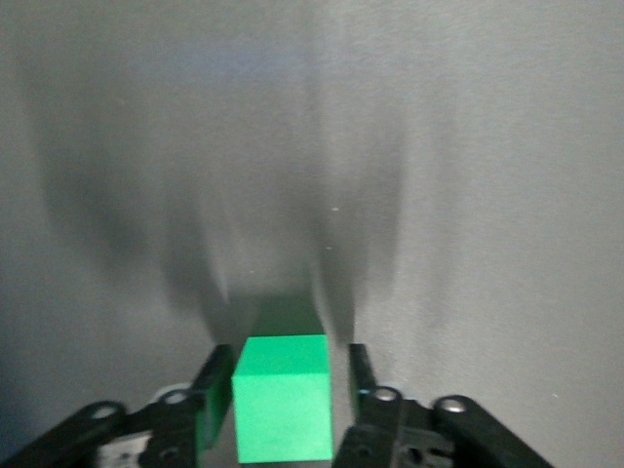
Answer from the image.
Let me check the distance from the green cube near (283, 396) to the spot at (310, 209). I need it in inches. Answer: 2.8 in
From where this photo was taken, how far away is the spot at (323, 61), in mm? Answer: 139 mm
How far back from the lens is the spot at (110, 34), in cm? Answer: 13.7 cm
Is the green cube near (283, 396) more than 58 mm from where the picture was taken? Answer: yep
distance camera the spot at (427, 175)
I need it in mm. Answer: 151 mm
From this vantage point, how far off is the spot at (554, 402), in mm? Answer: 180 mm
